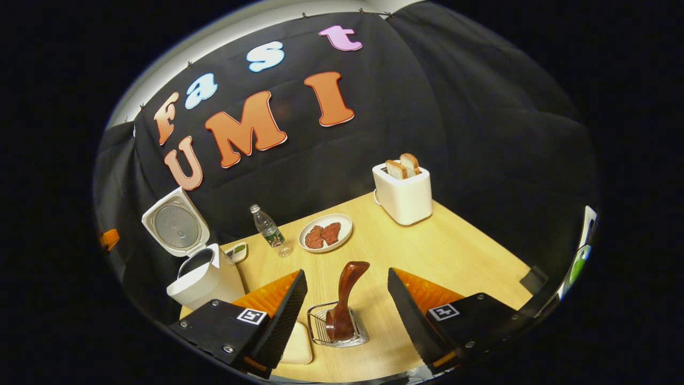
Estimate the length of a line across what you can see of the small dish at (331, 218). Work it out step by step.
Physical size ≈ 20.1 cm
Edge pixels: (299, 242), (352, 224)
Size in the image = √((352 - 299)² + (242 - 224)²) = 56 px
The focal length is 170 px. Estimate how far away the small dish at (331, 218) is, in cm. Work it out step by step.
Distance from the camera = focal length × physical size / size in the image = 170 × 20.1 / 56 = 61.0 cm
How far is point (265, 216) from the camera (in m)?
0.49
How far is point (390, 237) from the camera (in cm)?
47.6
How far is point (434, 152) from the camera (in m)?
0.80
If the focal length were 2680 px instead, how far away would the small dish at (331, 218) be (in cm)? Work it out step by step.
Distance from the camera = focal length × physical size / size in the image = 2680 × 20.1 / 56 = 961.9 cm
